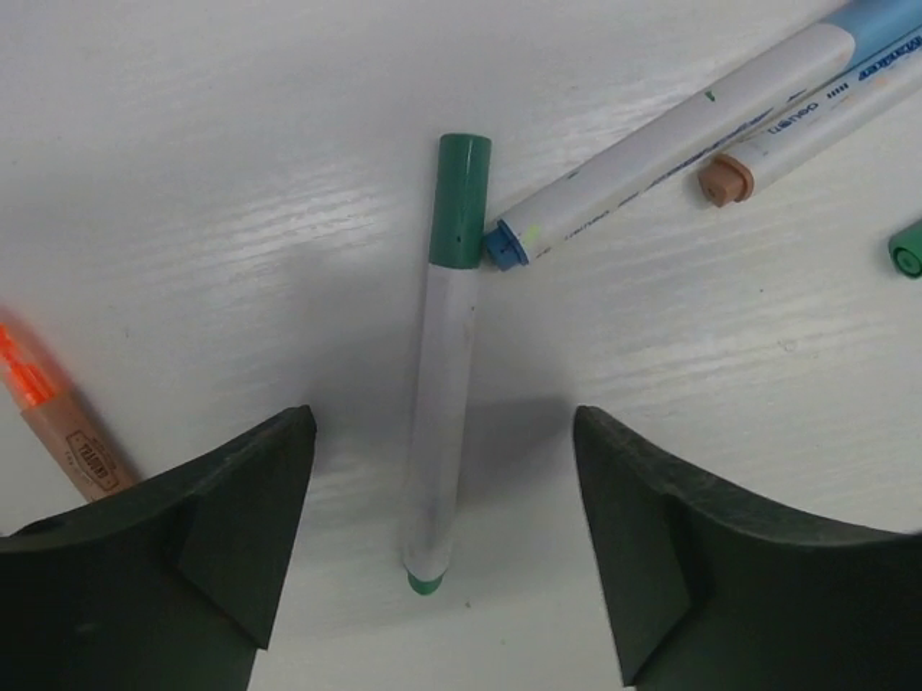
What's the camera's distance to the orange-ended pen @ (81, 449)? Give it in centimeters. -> 14.3 centimeters
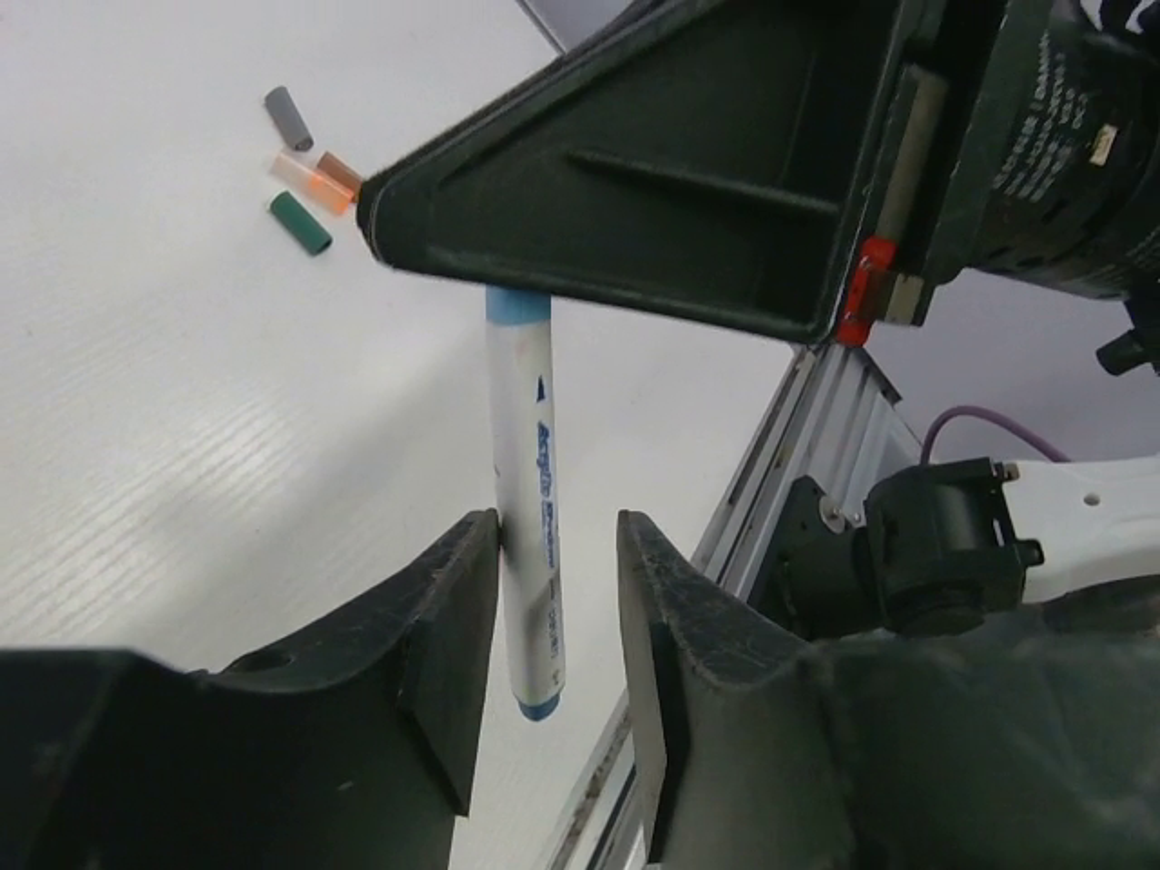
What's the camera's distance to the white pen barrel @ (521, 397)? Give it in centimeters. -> 13.3 centimeters
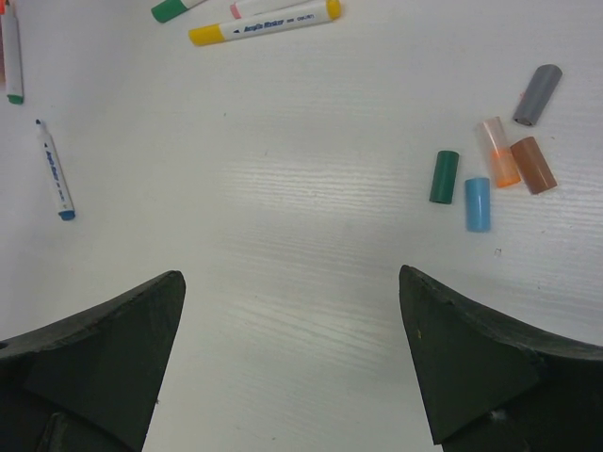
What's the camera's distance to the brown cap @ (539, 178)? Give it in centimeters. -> 19.3 centimeters
